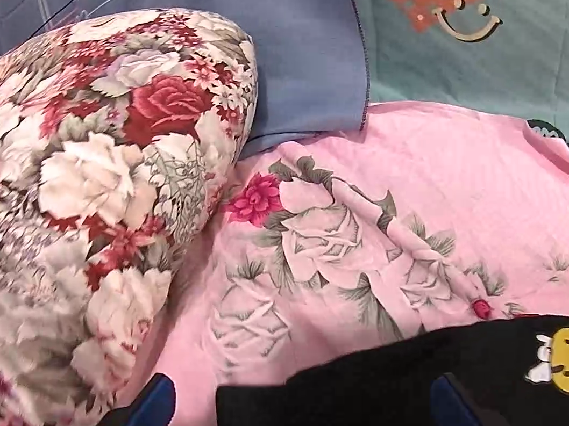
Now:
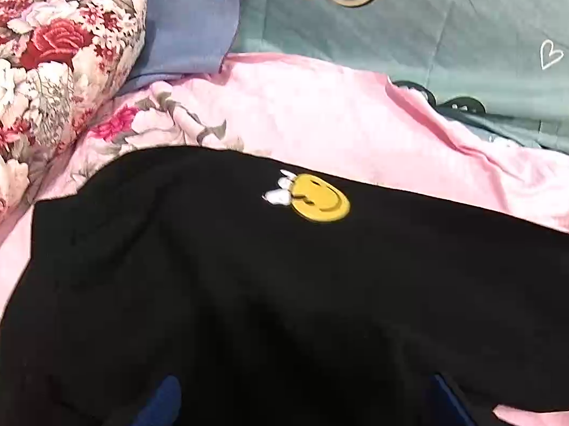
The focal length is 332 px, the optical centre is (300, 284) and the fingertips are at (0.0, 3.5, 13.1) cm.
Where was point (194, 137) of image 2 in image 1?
[373, 220]
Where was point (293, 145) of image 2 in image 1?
[469, 217]
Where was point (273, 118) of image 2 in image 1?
[435, 184]
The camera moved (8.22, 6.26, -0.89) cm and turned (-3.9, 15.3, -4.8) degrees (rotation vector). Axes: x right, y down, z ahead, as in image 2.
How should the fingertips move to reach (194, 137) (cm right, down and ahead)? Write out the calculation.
Same point in image 1: (373, 220)
Lens distortion: too large to triangulate
Depth by eye ≈ 25.4 cm
Right of the camera ≈ -9.0 cm
Down from the camera ≈ -12.6 cm
From the fingertips = (right, down, depth) − fingertips = (-9.0, -12.6, 25.4) − (0.0, 3.5, 13.1) = (-9.0, -16.1, 12.3) cm
Between the fingers? no
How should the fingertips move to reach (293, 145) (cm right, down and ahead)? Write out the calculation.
Same point in image 1: (469, 217)
Lens distortion: too large to triangulate
Depth by eye ≈ 27.6 cm
Right of the camera ≈ -0.6 cm
Down from the camera ≈ -12.3 cm
From the fingertips = (right, down, depth) − fingertips = (-0.6, -12.3, 27.6) − (0.0, 3.5, 13.1) = (-0.6, -15.8, 14.5) cm
Between the fingers? no
